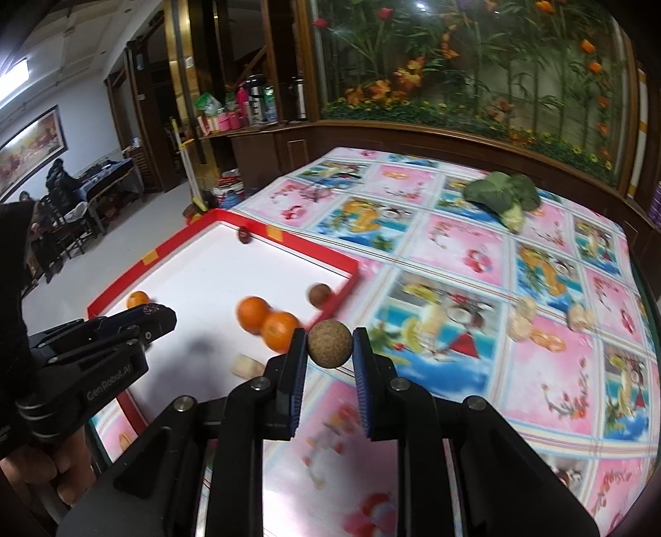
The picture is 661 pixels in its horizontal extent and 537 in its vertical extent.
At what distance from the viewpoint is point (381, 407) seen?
0.218ft

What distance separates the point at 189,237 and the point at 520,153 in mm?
1260

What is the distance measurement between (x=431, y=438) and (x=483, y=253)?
1.019 feet

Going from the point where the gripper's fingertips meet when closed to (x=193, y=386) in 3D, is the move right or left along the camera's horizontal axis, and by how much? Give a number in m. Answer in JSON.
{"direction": "left", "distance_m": 0.119}

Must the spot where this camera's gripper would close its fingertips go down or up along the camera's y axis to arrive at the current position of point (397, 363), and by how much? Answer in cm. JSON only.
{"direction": "down", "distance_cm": 4.0}

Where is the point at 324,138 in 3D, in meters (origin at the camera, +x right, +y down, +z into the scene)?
(-0.015, -0.768, 1.320)

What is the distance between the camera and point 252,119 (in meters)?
1.49

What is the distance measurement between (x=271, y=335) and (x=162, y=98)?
424.1cm

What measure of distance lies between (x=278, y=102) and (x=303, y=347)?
1.63 m

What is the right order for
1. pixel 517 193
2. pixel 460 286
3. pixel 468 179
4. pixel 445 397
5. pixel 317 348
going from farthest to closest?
pixel 468 179, pixel 517 193, pixel 460 286, pixel 445 397, pixel 317 348

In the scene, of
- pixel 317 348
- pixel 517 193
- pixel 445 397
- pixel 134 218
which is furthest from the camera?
pixel 134 218

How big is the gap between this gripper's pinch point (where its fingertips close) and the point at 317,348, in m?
0.02

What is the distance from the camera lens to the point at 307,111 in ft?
4.26

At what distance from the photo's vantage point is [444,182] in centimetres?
44.0

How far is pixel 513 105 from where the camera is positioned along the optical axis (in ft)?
2.47

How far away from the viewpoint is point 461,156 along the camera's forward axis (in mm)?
986

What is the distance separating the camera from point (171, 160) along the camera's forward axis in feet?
9.71

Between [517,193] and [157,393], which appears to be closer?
[157,393]

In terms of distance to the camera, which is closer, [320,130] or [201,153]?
[320,130]

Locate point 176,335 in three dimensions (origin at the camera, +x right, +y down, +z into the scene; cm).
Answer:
(-15.7, 6.6, 22.6)

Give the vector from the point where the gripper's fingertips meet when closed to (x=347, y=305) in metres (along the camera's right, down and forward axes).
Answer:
(0.019, -0.003, 0.124)

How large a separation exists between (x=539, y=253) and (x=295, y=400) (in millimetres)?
392

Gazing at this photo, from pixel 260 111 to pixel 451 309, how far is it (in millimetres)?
1800

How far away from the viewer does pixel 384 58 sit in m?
0.92

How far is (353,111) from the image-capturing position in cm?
118.3

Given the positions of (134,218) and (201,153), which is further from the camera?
(134,218)

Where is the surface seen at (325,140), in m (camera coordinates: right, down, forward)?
(-0.012, -0.758, 1.328)
